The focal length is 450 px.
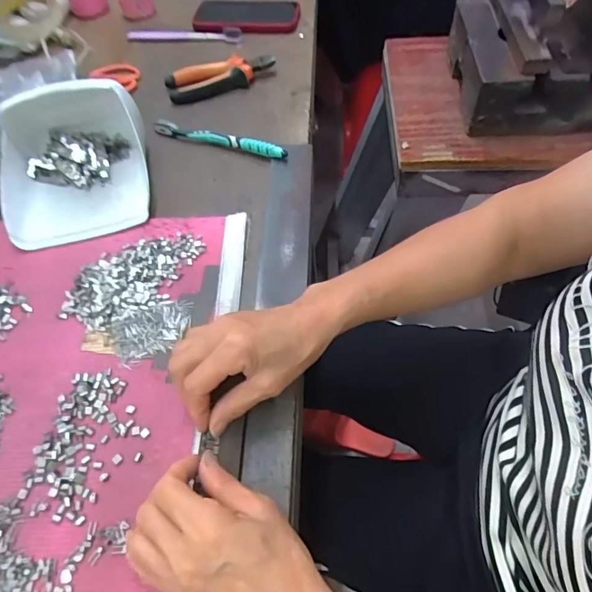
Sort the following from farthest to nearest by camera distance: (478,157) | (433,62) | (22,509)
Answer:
(433,62), (478,157), (22,509)

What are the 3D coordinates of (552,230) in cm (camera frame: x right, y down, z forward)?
(21.4, -5.5, 36.4)

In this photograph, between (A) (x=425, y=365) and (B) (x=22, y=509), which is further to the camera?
(A) (x=425, y=365)

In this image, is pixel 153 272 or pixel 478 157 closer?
pixel 153 272

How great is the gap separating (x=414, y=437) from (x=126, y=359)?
36.6cm

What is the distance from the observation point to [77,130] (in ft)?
1.85

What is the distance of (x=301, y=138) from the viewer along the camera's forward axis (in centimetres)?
56.6

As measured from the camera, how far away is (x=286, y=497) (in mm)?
346

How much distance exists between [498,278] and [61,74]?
25.90 inches

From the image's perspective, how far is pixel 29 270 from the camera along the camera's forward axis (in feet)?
1.53

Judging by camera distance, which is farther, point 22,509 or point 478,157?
point 478,157

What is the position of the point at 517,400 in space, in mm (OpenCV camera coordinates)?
(205, 97, 406)

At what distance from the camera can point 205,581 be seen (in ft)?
0.84

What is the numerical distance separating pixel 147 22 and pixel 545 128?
2.183 feet

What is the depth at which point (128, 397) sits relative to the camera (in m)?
0.38

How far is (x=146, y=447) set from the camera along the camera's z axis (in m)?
0.36

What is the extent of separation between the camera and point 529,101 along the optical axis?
0.55m

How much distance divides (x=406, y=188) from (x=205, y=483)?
46.5 cm

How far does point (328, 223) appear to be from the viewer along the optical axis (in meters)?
1.11

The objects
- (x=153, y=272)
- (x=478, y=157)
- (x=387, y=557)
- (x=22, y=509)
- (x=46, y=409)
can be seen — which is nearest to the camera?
(x=22, y=509)

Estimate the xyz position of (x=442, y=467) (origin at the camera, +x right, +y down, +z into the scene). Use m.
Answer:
(0.180, 0.212, 0.544)

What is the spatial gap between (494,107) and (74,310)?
54.0 cm

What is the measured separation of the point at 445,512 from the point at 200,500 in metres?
0.36
